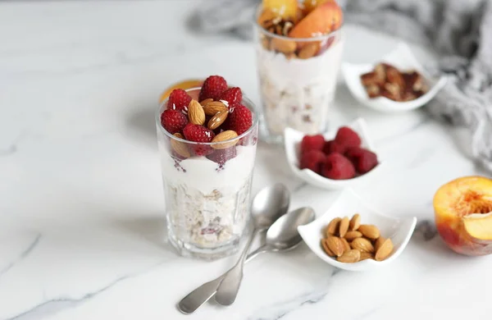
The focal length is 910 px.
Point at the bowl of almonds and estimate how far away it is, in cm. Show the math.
Pixel: (357, 235)
Edges: (299, 232), (410, 236)
Size in the image = √((410 - 299)² + (236 - 232)²) = 111 px
Actual size ≈ 8.4 cm
Distance = focal length × actual size / size in the image = 910 × 8.4 / 111 = 68.9 cm
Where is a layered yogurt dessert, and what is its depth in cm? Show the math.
Pixel: (207, 166)
Edges: (206, 258), (209, 77)
Size in the image = √((209 - 206)² + (258 - 77)²) = 181 px
Actual size ≈ 12.9 cm
Distance = focal length × actual size / size in the image = 910 × 12.9 / 181 = 64.9 cm
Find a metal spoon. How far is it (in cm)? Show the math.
Pixel: (273, 244)
Edges: (181, 311), (312, 211)
Size in the image = √((312 - 181)² + (311 - 211)²) = 165 px
Actual size ≈ 12.7 cm
Distance = focal length × actual size / size in the image = 910 × 12.7 / 165 = 70.0 cm
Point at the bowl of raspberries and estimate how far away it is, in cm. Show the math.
Pixel: (333, 156)
Edges: (286, 154), (380, 160)
Size in the image = √((380 - 286)² + (160 - 154)²) = 94 px
Actual size ≈ 7.9 cm
Distance = focal length × actual size / size in the image = 910 × 7.9 / 94 = 76.5 cm
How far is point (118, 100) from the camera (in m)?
0.882
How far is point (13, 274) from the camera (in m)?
0.676
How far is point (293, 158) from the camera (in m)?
0.776
